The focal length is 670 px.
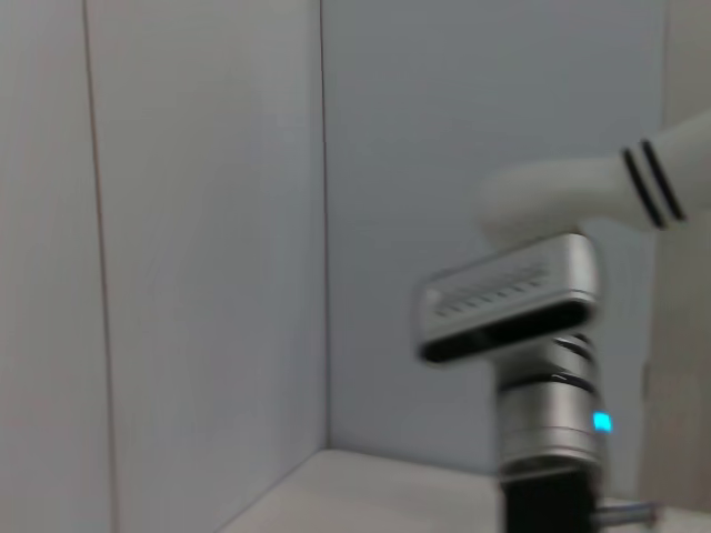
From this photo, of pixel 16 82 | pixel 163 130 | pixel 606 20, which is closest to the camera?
pixel 16 82

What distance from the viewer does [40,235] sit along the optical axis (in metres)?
0.45

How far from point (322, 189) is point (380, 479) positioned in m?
0.35

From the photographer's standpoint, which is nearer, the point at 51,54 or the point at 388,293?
the point at 51,54

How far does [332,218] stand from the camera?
826mm

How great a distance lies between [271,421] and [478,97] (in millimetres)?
424

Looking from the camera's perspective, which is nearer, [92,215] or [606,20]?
[92,215]

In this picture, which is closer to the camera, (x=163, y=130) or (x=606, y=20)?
(x=163, y=130)

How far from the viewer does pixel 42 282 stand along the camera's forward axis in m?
0.45

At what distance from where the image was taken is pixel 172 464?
0.59 meters

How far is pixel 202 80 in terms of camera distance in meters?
0.59

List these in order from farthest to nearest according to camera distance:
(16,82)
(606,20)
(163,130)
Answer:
(606,20)
(163,130)
(16,82)

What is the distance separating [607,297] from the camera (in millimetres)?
739

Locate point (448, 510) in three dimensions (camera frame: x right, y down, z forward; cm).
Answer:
(10.5, 25.4, 71.7)

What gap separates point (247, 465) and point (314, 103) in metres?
0.41

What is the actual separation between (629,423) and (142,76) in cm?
61.0

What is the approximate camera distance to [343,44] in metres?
0.79

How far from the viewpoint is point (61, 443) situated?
0.48 meters

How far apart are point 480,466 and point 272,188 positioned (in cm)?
41.2

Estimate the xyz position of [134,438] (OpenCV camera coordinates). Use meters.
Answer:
(-0.170, 0.135, 0.544)

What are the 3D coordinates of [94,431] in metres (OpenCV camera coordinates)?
(-0.187, 0.120, 0.505)

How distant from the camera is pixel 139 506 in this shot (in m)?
0.56

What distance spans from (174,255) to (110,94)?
141 millimetres
